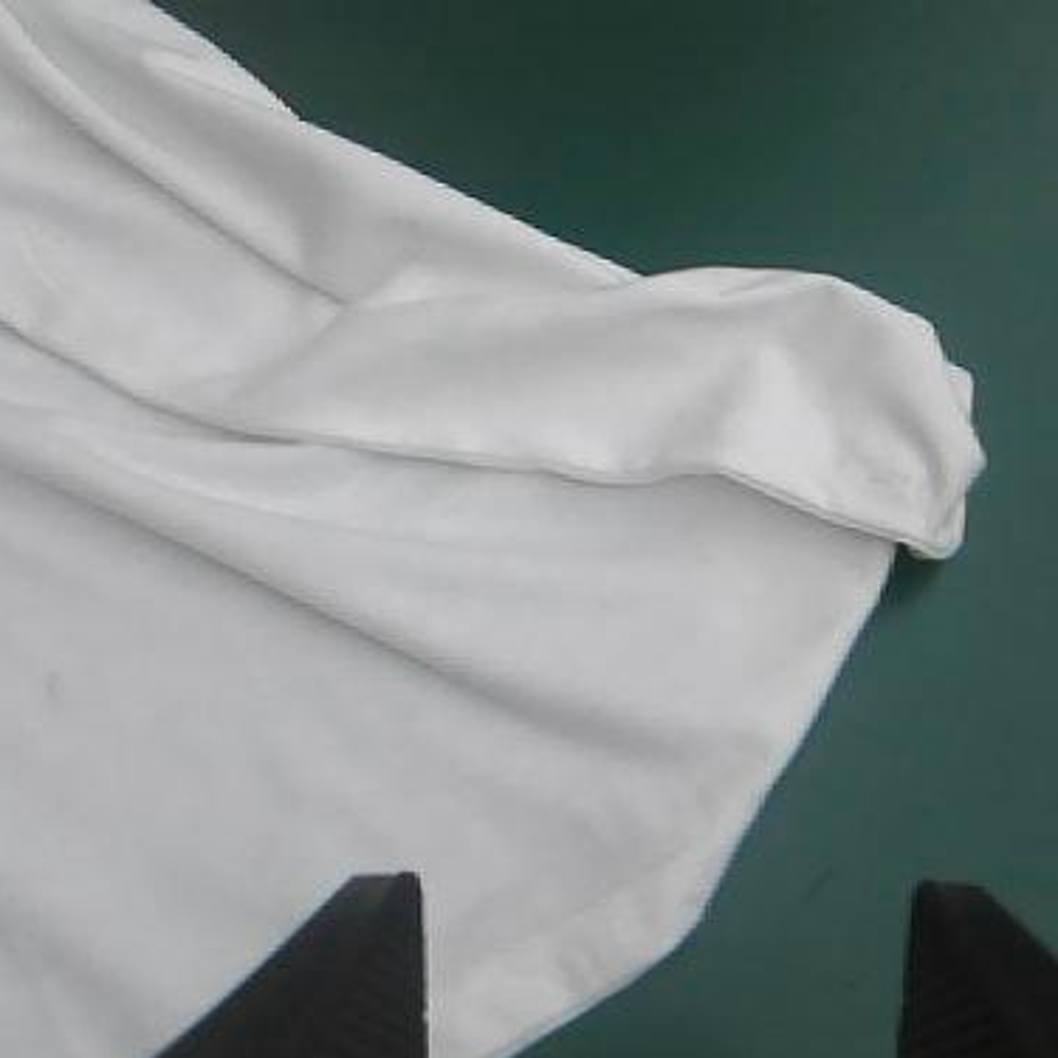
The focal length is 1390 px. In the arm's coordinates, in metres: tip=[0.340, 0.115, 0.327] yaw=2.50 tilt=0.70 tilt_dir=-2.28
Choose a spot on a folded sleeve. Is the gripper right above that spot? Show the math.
Folded sleeve: at (681, 399)
Spot straight below the gripper: (589, 1055)
Error right in the image ≈ 0.018 m
Error up in the image ≈ 0.170 m
Image right, in the arm's axes = (cos(yaw), sin(yaw)) = (cos(2.50), sin(2.50)) = (-0.801, 0.598)
Image up, in the arm's axes = (-sin(yaw), cos(yaw)) = (-0.598, -0.801)
Move = error right · image right + error up · image up = 0.018 · (-0.801, 0.598) + 0.170 · (-0.598, -0.801) = (-0.116, -0.125) m
Goal = tip + move = (0.340, 0.115) + (-0.116, -0.125) = (0.224, -0.010) m
Length of the move = √((-0.116)² + (-0.125)²) = 0.171 m
Lined up (within 0.02 m)? 0.171 ≥ 0.02, so no
